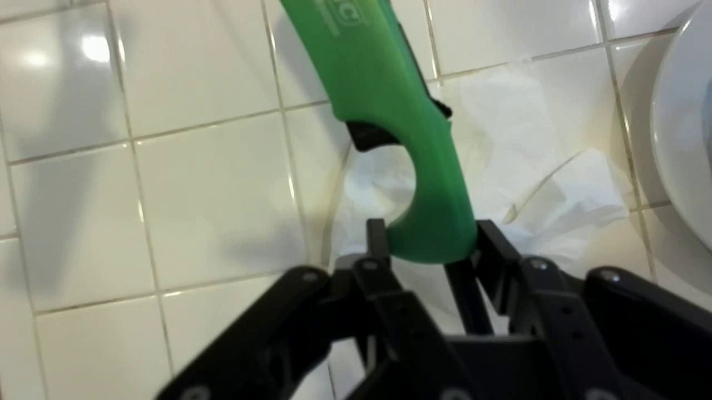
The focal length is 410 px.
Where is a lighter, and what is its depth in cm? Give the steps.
Pixel: (384, 77)
Edge pixels: (351, 138), (437, 100)
Span in the image = sqrt((437 - 351)^2 + (138 - 100)^2) = 94 px
Real span ≈ 3.4 cm
Distance = focal length * real span / span in the image = 410 * 3.4 / 94 = 14.8 cm
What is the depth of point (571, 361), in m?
0.078
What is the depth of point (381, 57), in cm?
13.8
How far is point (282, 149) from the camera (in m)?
0.285
